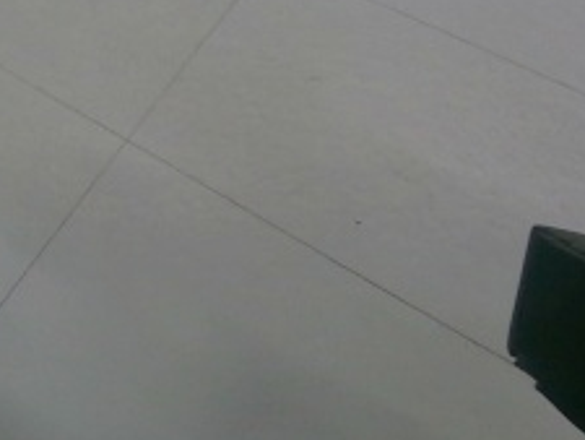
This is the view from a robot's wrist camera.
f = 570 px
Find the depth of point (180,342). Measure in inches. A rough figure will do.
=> 6 inches
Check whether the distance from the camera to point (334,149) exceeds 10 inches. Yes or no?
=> no
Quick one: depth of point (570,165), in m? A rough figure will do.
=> 0.19 metres
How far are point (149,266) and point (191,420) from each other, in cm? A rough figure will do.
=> 5 centimetres
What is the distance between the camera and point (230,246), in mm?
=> 173 millimetres
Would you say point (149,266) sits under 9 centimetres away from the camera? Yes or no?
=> no
